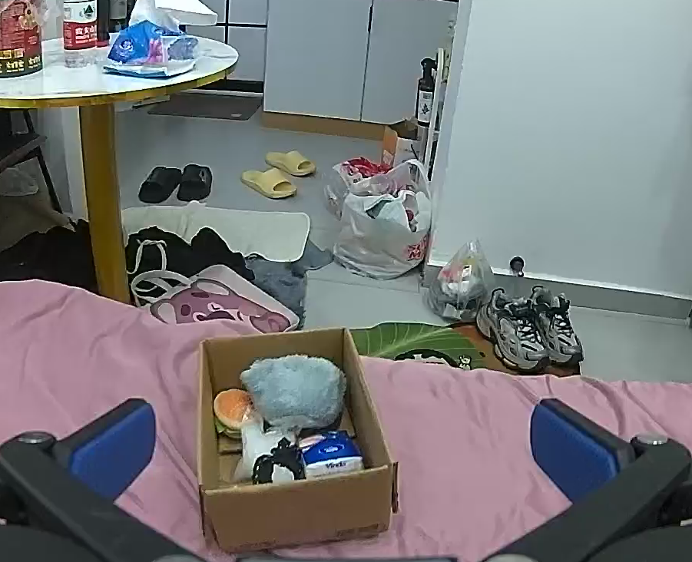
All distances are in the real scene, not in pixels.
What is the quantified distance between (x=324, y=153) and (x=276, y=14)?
2.356ft

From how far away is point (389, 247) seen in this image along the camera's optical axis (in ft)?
5.366

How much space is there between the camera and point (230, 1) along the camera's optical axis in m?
2.889

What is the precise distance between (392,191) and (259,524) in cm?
133.0

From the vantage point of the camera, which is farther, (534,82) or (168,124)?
(168,124)

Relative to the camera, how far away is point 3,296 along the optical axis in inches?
27.18

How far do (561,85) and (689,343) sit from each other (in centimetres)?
89.4

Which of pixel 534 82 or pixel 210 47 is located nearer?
pixel 210 47

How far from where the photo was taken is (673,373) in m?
1.434

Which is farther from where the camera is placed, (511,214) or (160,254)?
(511,214)

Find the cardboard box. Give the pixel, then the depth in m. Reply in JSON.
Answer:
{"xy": [296, 504], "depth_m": 0.427}

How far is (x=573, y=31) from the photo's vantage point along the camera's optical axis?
4.166ft

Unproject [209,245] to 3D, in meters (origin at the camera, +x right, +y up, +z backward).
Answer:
(-0.386, 0.100, -1.581)

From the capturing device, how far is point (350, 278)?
1.695 metres

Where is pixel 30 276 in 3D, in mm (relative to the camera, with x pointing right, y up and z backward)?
(-801, 9, -1294)

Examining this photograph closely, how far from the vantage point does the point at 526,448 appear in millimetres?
591

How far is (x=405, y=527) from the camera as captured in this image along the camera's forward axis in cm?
50.1

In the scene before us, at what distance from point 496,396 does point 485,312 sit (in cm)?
87.0
